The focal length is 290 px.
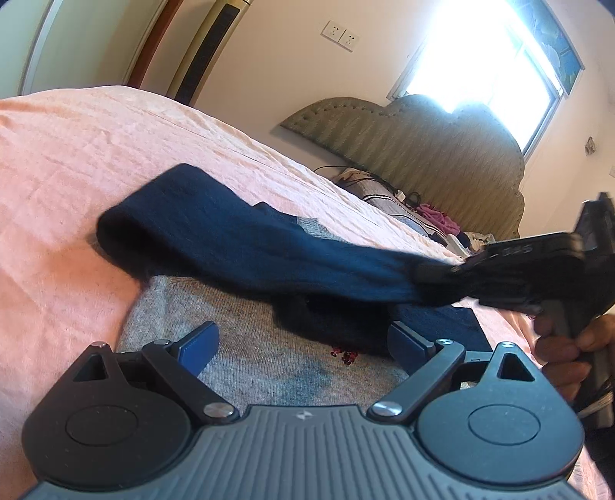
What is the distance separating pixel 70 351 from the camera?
8.9cm

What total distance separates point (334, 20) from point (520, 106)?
1.326m

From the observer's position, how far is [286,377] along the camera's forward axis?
0.148 metres

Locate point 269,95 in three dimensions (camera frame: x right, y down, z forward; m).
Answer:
(-0.151, -0.714, 1.129)

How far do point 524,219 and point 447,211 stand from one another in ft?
2.769

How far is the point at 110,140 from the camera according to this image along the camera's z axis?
0.242m

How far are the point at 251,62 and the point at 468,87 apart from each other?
3.895 ft

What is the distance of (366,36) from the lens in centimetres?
103.6

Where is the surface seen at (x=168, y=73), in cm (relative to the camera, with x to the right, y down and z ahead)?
(-61.2, -83.3, 101.1)

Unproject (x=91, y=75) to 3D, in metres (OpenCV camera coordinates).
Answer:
(-0.756, -0.647, 0.658)

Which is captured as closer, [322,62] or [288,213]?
[288,213]

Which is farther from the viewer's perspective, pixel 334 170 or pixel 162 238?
pixel 334 170

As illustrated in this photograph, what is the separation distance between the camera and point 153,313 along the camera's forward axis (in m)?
0.129

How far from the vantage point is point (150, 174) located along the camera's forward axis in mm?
238

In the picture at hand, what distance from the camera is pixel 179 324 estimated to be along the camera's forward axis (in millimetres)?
136

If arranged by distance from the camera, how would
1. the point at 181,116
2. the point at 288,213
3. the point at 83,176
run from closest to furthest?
the point at 83,176, the point at 288,213, the point at 181,116

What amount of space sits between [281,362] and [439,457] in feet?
0.400

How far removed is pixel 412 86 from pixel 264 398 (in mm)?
1546

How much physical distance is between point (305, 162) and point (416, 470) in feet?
4.537

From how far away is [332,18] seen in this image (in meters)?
0.971

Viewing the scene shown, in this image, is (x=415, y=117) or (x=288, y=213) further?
(x=415, y=117)

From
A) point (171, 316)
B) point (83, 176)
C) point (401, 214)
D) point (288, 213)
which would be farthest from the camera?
point (401, 214)

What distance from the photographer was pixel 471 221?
5.326ft
